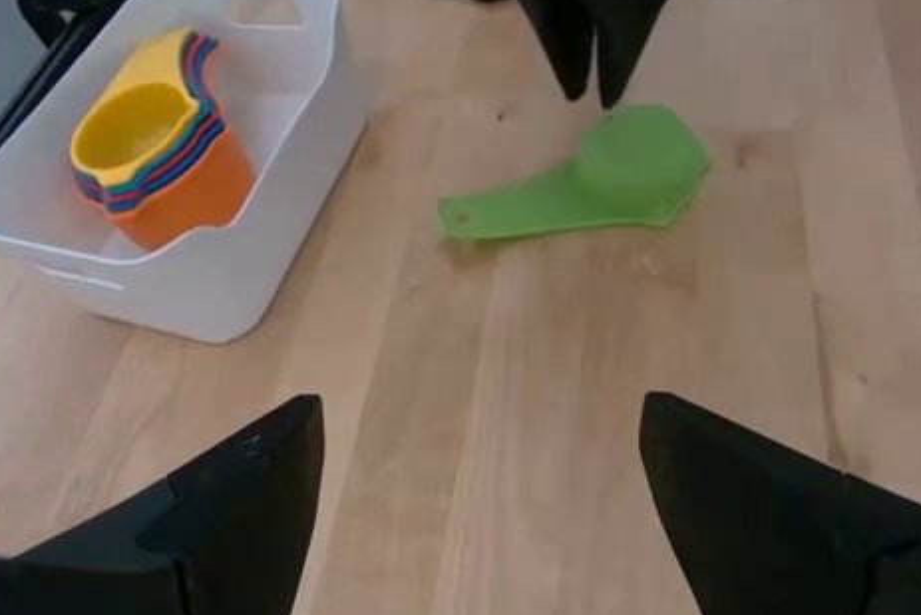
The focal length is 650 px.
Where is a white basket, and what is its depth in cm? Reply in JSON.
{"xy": [193, 287], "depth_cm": 28.6}
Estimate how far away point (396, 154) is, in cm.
37.2
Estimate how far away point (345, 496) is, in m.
0.27
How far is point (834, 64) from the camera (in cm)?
33.9
